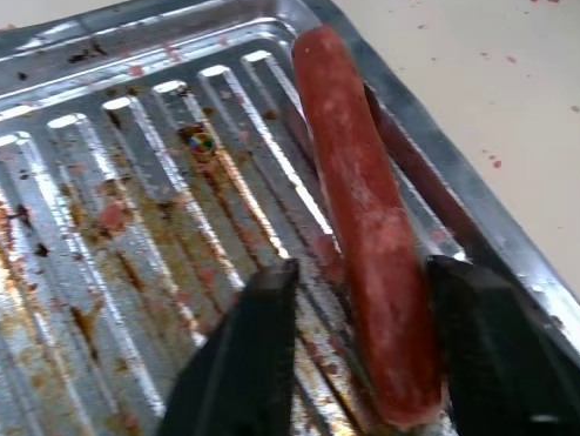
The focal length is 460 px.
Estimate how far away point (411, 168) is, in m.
0.122
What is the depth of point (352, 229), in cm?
9.8
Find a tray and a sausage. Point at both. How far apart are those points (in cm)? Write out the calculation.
Tray: pixel (116, 341), depth ≈ 9.4 cm
Sausage: pixel (363, 237), depth ≈ 9.6 cm
Gap in the image plane ≈ 5.5 cm
Depth gap = 9.6 - 9.4 = 0.2 cm
Total distance = √(gap in the image plane² + depth gap²) = √(5.5² + 0.2²) = 5.5 cm
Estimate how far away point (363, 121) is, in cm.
10.7
